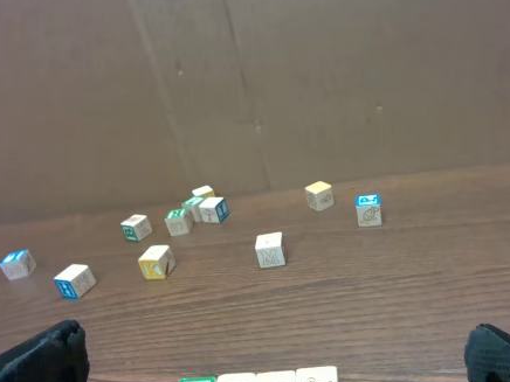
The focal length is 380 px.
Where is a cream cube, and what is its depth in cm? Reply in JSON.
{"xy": [74, 280], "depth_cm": 46.6}
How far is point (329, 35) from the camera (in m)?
0.534
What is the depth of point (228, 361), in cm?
33.4
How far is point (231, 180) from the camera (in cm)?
67.1
